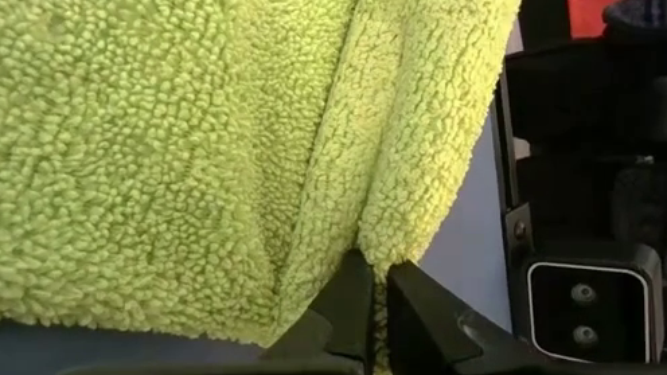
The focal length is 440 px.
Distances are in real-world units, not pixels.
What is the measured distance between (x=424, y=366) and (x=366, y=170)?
0.195 feet

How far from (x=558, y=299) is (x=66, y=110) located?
8.44 inches

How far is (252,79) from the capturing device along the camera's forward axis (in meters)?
0.113

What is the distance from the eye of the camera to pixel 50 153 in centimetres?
8.4

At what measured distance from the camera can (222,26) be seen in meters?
0.103

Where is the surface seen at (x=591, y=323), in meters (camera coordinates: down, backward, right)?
(0.065, -0.203, 0.123)

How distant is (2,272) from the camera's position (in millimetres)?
77

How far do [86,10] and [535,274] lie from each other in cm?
20.8

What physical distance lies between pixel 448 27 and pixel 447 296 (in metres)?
0.073

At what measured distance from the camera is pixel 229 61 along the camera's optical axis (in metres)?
0.105

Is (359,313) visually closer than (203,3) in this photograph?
Yes

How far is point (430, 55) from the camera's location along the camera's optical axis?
0.378 ft

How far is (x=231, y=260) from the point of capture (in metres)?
0.107

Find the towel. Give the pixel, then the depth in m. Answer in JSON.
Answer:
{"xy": [366, 229], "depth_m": 0.109}

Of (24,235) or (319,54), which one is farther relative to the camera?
(319,54)

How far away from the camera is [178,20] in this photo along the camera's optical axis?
0.097 m

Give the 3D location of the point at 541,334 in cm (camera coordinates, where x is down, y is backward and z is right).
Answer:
(7.4, -21.4, 10.4)

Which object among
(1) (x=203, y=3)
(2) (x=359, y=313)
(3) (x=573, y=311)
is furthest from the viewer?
(3) (x=573, y=311)
